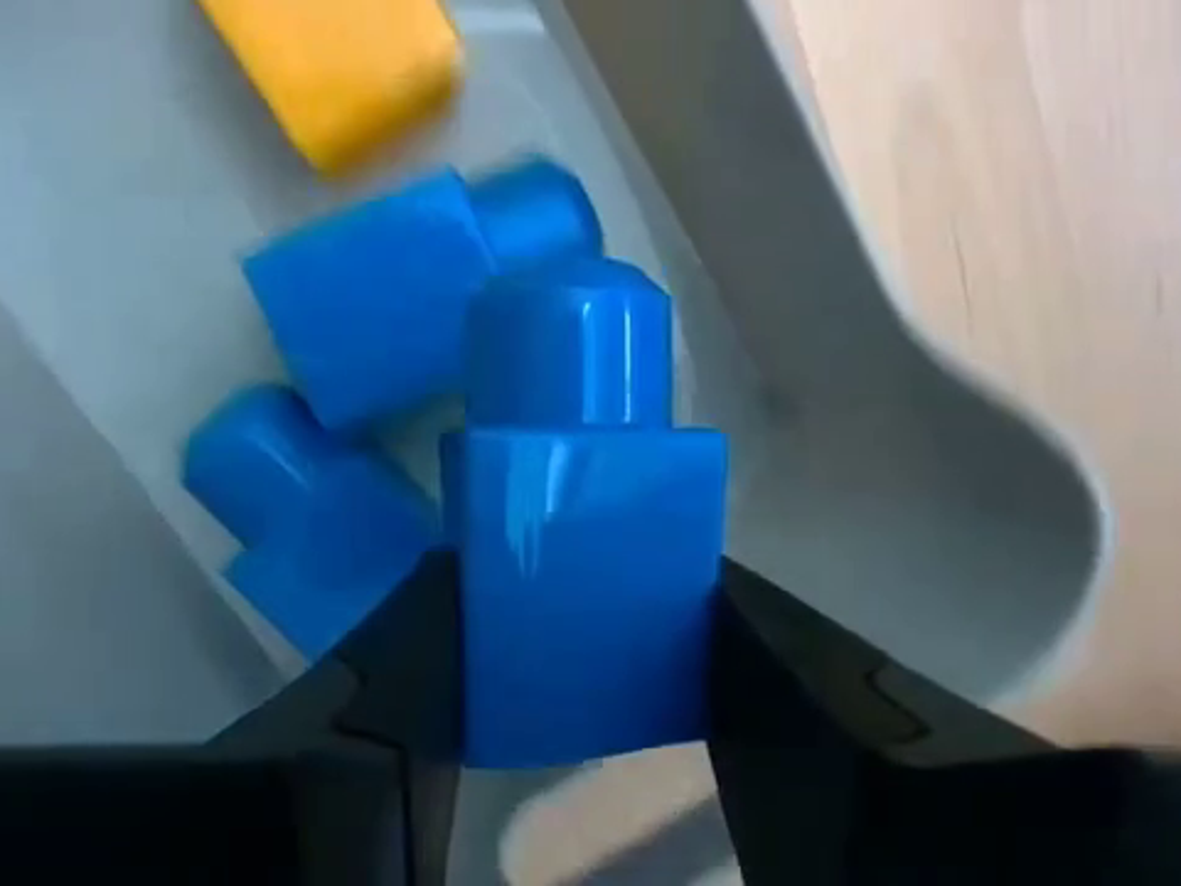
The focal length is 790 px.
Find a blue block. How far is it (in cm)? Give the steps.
Location: (370, 279)
Edge pixels: (282, 349), (593, 218)
Size in pixels = √((593 - 282)² + (349 - 218)²) = 337 px
Actual size ≈ 5.4 cm
Depth = focal length · actual size / size in pixels = 790 · 5.4 / 337 = 12.7 cm
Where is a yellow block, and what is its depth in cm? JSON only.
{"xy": [348, 60], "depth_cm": 12.2}
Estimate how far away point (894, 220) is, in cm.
17.0
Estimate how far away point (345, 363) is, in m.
0.12
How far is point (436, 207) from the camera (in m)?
0.12
